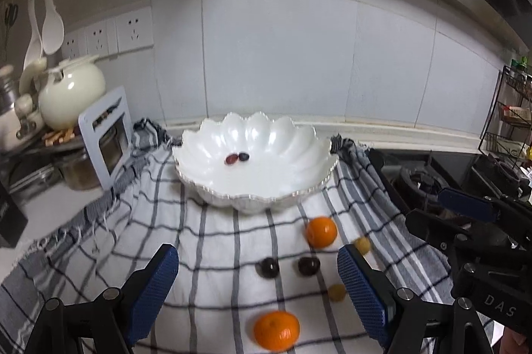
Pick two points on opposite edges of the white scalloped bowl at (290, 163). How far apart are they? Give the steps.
Physical size ~ 26.8 cm
Edges: (176, 163), (337, 161)
Size in pixels = sqrt((337 - 176)**2 + (163 - 161)**2) = 161 px
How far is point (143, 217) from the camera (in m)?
0.344
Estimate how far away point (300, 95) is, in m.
0.508
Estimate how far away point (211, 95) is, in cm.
49.0
